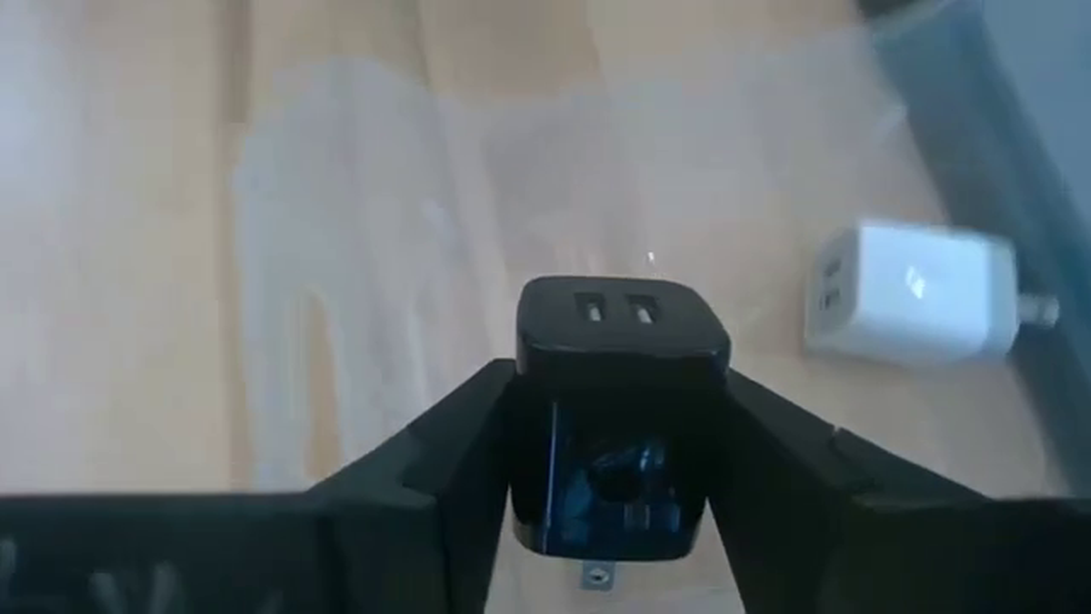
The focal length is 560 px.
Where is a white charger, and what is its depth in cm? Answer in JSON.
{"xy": [923, 294], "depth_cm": 13.8}
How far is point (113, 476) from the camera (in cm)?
16.8
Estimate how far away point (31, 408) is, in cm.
17.5
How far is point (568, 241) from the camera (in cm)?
18.5
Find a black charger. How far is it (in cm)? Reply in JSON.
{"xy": [621, 411], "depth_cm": 8.4}
